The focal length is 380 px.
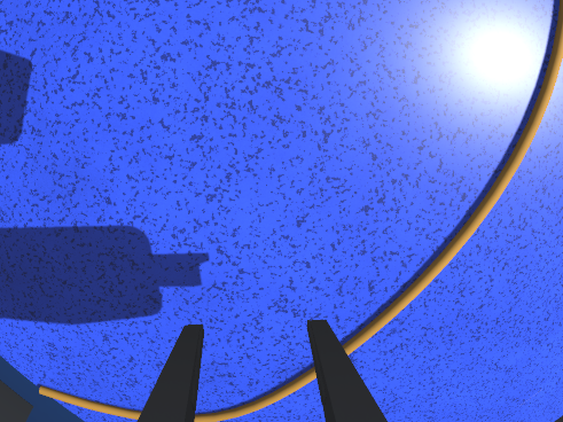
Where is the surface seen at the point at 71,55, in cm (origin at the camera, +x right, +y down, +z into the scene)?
(-8.6, -6.5, 13.3)

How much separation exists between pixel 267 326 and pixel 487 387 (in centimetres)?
17.7

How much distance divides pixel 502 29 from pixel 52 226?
230mm

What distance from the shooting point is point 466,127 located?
0.513 feet

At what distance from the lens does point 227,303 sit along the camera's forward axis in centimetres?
18.4

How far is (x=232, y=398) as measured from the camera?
0.697 ft

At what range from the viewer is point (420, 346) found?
0.674ft

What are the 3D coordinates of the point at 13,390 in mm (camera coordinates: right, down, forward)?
(-1322, 901, 1421)

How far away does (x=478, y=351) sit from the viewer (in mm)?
213

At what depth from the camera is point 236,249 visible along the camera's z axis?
17.2 centimetres

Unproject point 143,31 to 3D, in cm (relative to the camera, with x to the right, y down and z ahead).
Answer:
(-5.3, -7.1, 13.2)

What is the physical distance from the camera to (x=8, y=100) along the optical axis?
13.6 cm

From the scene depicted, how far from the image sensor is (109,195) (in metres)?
0.16

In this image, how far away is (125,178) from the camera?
0.15 meters
